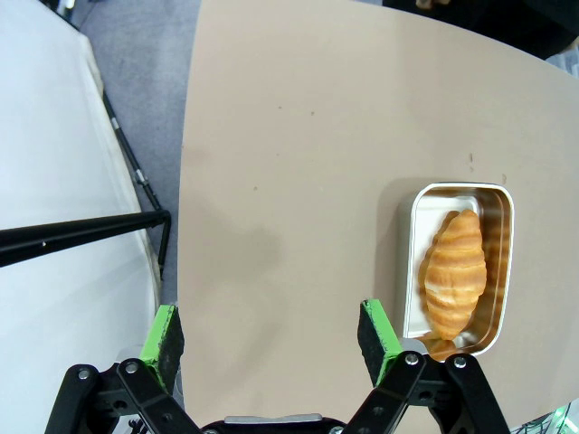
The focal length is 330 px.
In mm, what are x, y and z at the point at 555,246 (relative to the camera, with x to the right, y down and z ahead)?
(378, 35, 358)

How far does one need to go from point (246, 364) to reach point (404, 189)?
0.259 meters

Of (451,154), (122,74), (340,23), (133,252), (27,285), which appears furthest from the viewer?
(122,74)

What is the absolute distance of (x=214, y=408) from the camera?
346 mm

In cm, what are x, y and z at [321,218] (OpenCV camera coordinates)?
(3.2, -0.3, 33.1)

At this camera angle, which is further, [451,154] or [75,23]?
[75,23]

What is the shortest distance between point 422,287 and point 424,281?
0.016 metres

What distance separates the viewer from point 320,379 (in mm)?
350

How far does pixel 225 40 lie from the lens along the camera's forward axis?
12.01 inches

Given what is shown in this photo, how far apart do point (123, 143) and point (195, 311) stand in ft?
3.263

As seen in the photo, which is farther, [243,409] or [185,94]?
[185,94]

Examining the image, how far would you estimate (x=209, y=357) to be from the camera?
338mm

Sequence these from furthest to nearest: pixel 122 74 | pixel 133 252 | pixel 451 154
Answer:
pixel 122 74 > pixel 133 252 > pixel 451 154

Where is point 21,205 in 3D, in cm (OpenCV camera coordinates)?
(-59.6, -3.6, 55.6)

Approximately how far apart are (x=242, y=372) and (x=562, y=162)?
1.675ft

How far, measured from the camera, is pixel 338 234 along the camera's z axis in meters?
0.334

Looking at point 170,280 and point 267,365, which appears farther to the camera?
point 170,280

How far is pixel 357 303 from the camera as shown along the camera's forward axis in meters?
0.343

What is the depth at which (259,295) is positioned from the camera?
33.5 cm

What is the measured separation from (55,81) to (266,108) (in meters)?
0.941

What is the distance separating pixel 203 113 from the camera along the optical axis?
1.022 ft

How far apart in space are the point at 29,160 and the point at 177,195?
57.5 centimetres

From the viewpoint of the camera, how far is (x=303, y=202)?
328mm
